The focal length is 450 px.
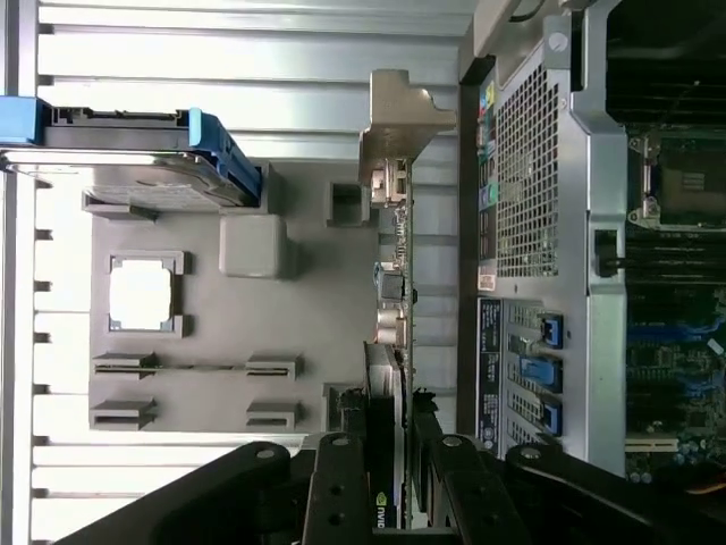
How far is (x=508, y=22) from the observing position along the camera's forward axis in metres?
0.258

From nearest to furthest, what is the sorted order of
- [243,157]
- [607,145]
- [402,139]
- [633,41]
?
[402,139] → [607,145] → [243,157] → [633,41]

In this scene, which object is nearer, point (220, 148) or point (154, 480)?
point (220, 148)

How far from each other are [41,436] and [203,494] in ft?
1.182

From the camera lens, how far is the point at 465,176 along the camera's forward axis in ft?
1.102

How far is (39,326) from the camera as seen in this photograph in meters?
0.350

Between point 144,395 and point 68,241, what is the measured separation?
13.7 centimetres

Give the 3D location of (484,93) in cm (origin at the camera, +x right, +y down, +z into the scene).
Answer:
(8.9, -13.4, 32.2)

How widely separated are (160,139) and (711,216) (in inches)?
15.15

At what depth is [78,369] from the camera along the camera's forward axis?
35.0cm

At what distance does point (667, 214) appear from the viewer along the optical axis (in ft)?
1.106

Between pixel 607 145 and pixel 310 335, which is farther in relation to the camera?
pixel 310 335

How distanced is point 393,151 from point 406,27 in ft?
0.875

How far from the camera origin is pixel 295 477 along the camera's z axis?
9.9 cm

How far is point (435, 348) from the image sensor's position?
1.150 feet

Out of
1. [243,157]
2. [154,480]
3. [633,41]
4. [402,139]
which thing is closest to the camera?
[402,139]

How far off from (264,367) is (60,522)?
0.216 m

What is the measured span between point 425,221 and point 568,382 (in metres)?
0.181

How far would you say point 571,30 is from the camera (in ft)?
0.660

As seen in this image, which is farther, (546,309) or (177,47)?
(177,47)

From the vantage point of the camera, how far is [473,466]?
97 millimetres

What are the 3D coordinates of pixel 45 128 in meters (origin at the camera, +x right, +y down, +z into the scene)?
(-0.134, -0.063, 0.188)

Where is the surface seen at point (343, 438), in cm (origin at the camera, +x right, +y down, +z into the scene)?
(-0.5, 4.0, 11.2)
